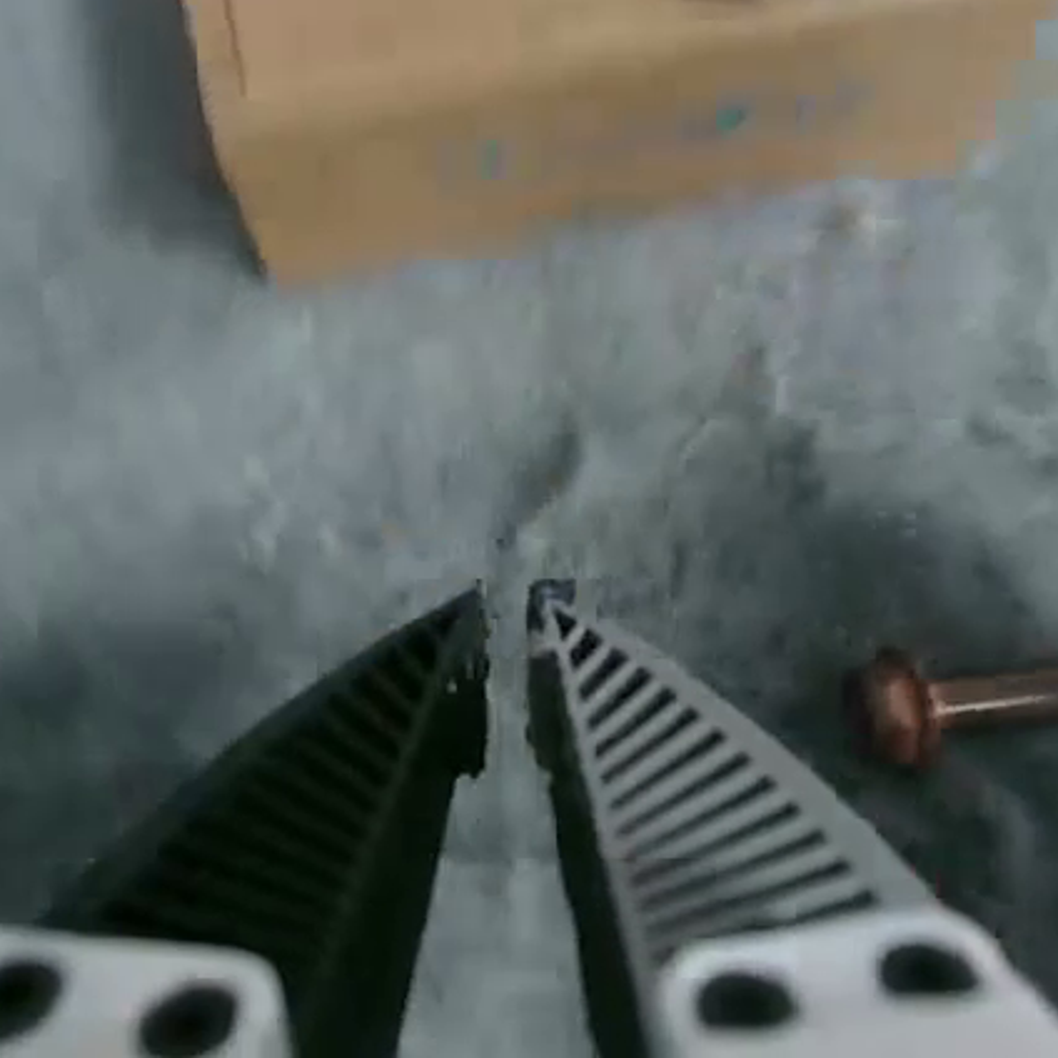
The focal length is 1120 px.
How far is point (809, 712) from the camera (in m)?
0.195
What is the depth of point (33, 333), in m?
0.226
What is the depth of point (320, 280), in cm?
21.6
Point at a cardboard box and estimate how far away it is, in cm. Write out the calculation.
Location: (592, 86)
Opposite edges: (198, 68), (1016, 68)
Span in the image = 1016 - 198 = 818 px
Actual span: about 14.7 cm
Distance from the camera = focal length * actual span / span in the image = 1120 * 14.7 / 818 = 20.1 cm
